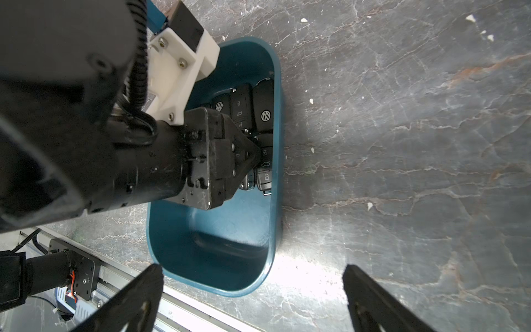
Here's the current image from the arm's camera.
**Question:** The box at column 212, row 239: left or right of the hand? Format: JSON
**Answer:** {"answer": "left"}

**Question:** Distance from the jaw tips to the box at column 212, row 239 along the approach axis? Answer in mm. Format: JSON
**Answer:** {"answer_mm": 126}

